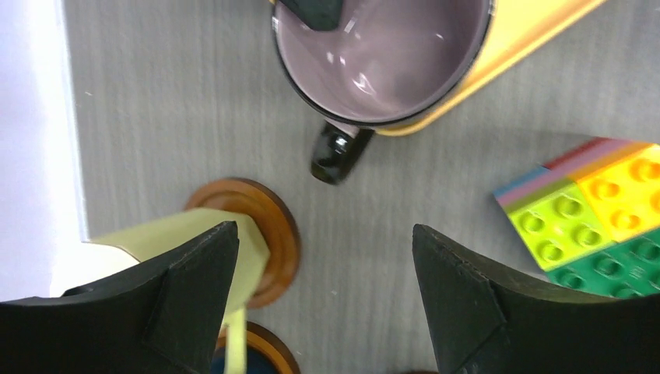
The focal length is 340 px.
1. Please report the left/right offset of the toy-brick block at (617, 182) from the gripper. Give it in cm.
right 12.7
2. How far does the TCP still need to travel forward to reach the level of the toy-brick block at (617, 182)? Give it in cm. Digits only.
1.2
